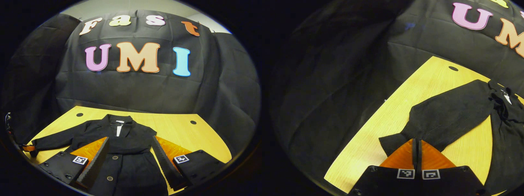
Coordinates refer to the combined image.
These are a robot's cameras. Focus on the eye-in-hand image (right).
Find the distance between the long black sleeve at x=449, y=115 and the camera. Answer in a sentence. By my estimate, the long black sleeve at x=449, y=115 is 18.0 cm from the camera.
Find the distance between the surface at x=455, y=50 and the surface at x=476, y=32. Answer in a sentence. Measured point to point, the surface at x=455, y=50 and the surface at x=476, y=32 are 24.8 cm apart.
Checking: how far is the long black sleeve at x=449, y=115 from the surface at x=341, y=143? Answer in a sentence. The Euclidean distance from the long black sleeve at x=449, y=115 to the surface at x=341, y=143 measures 68.4 cm.
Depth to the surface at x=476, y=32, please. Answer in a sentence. The estimated depth of the surface at x=476, y=32 from the camera is 37.5 cm.
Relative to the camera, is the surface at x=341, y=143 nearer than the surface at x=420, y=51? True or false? true
